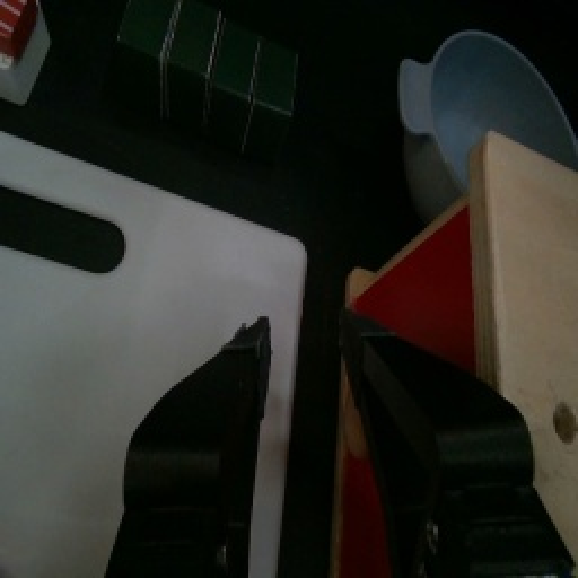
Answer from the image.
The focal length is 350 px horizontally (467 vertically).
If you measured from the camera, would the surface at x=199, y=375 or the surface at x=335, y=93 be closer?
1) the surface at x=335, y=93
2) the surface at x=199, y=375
2
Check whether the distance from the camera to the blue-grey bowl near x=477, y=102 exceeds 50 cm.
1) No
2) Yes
1
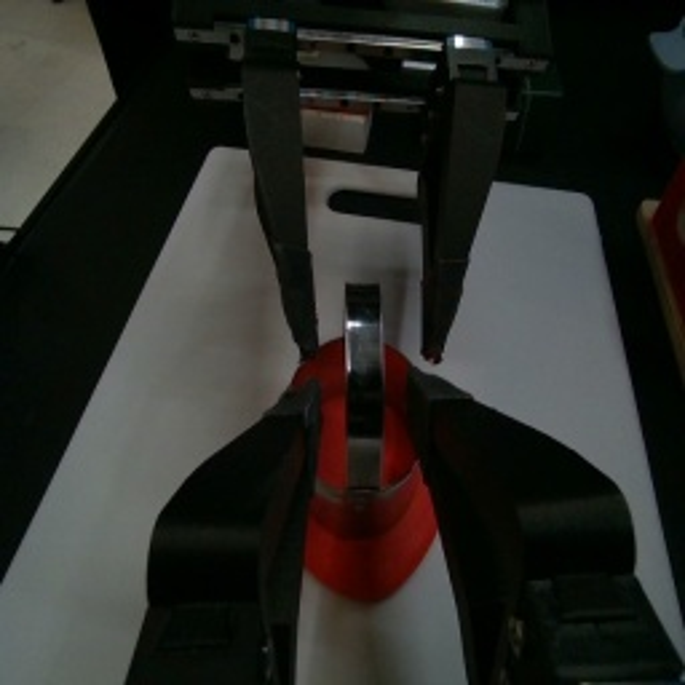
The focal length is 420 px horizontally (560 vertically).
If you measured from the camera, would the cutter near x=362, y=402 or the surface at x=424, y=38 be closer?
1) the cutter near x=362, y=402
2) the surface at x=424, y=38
1
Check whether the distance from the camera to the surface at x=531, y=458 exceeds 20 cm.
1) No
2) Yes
1
